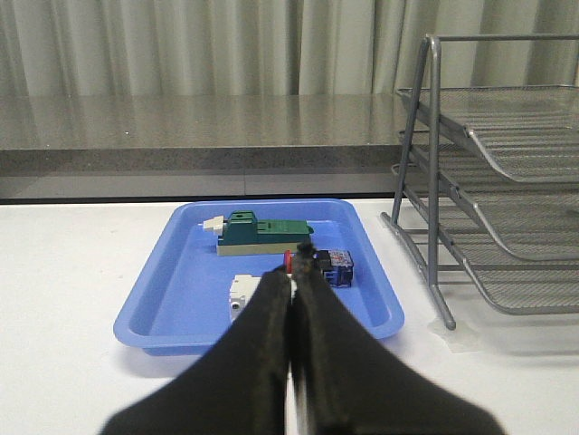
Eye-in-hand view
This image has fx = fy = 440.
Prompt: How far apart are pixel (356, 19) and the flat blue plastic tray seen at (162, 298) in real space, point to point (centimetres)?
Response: 100.0 cm

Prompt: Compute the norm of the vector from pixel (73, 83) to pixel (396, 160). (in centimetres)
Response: 97.3 cm

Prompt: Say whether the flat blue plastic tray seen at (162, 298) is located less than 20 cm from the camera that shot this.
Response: No

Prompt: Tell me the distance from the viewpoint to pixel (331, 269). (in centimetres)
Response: 48.8 cm

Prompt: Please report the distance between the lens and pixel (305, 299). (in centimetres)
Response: 10.0 cm

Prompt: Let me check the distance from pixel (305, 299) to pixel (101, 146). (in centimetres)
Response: 71.4 cm

